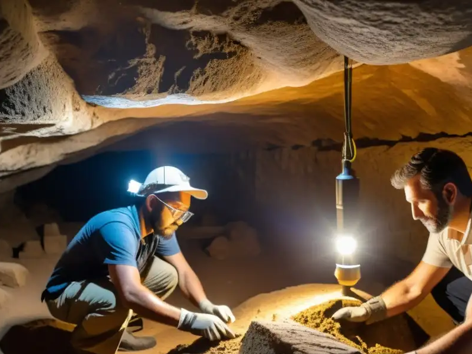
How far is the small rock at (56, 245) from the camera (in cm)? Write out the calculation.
Endpoints: (43, 244), (67, 244)
Actual size ≈ 28.7 cm
Apparent size = 67 - 43 = 24 px
Focal length ≈ 500 px
Depth = focal length * actual size / apparent size = 500 * 28.7 / 24 = 597.9 cm
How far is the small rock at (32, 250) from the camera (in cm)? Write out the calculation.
Endpoints: (18, 253), (43, 253)
Actual size ≈ 29.3 cm
Apparent size = 43 - 18 = 25 px
Depth = focal length * actual size / apparent size = 500 * 29.3 / 25 = 586.0 cm
